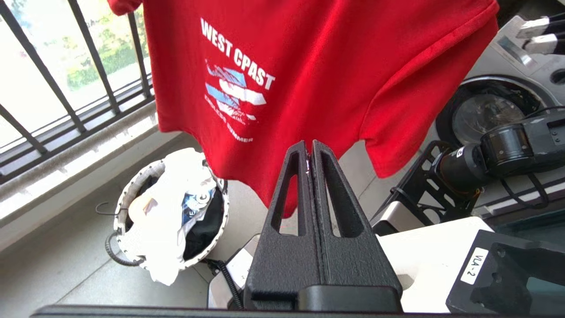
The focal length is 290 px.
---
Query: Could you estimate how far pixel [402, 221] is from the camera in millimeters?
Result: 489mm
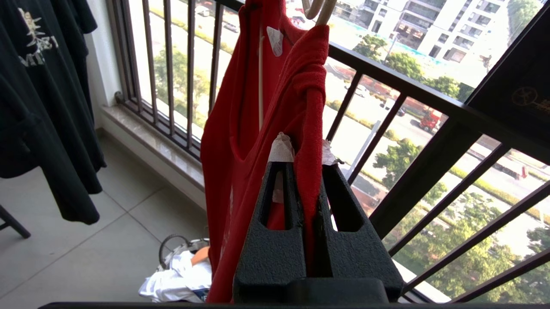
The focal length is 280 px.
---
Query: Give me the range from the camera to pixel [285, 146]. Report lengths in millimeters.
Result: 115mm
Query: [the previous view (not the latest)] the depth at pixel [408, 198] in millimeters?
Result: 511mm
